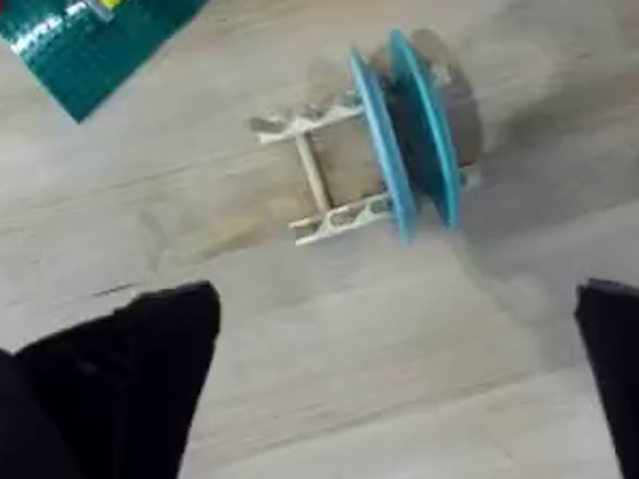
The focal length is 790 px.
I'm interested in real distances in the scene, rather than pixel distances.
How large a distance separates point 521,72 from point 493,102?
25 millimetres

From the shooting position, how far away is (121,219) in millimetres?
541

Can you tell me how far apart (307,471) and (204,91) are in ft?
0.860

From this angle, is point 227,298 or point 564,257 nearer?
point 564,257

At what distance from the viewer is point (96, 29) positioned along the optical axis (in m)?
0.529

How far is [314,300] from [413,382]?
0.279ft

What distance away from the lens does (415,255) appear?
508 mm

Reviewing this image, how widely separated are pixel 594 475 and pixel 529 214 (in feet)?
0.578

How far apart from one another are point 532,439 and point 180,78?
0.329m

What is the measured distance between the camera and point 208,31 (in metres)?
0.519

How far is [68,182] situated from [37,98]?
59 millimetres

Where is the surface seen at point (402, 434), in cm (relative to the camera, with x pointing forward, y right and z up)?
(52.0, 5.6, -13.0)

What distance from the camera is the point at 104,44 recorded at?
1.738 feet

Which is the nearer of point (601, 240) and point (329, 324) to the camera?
point (601, 240)

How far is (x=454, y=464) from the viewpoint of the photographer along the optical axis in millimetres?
516

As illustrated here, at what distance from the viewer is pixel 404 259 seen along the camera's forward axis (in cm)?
51.0

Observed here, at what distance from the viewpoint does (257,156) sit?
1.710 ft

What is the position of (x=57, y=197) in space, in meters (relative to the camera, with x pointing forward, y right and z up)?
(0.548, -0.175, 0.028)

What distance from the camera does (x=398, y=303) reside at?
0.513 metres

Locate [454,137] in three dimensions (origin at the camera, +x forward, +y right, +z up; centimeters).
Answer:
(49.7, 8.6, 6.5)
